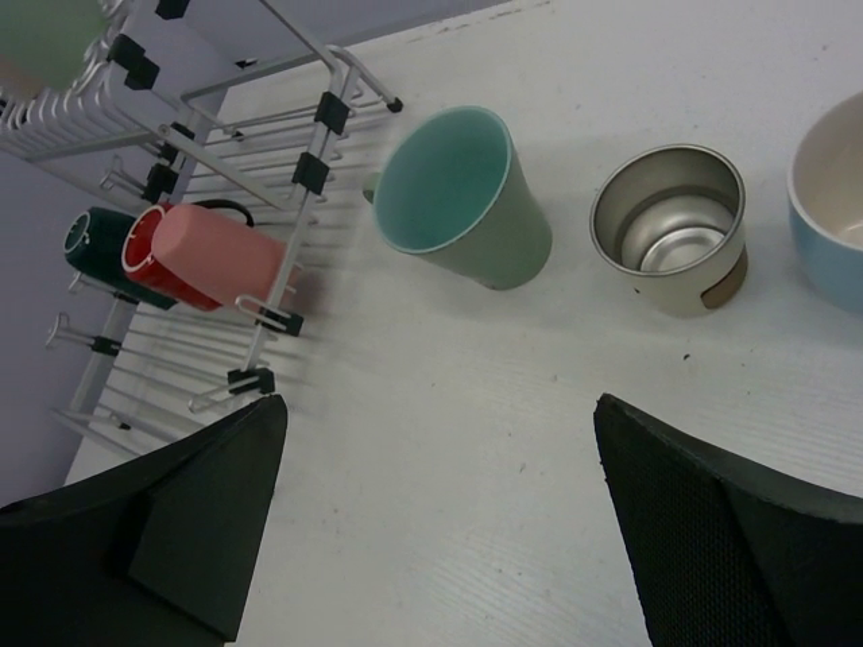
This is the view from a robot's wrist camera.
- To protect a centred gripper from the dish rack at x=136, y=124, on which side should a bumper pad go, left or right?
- left
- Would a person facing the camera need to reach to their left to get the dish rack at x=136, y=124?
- no
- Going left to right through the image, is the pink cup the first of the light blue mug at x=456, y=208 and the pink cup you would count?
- yes
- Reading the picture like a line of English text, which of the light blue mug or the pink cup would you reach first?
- the pink cup
